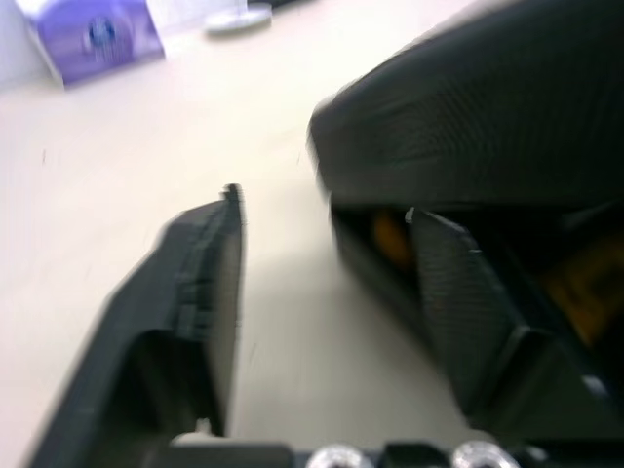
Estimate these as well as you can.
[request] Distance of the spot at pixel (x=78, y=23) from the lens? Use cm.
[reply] Roughly 48.2 cm
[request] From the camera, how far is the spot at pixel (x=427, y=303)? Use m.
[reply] Roughly 0.085 m
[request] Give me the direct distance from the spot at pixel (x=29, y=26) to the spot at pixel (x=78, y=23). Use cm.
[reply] Roughly 5.3 cm
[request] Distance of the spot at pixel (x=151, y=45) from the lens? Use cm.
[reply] Roughly 53.4 cm
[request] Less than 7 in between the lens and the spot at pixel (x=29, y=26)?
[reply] No
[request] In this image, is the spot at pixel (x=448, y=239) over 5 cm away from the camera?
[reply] Yes
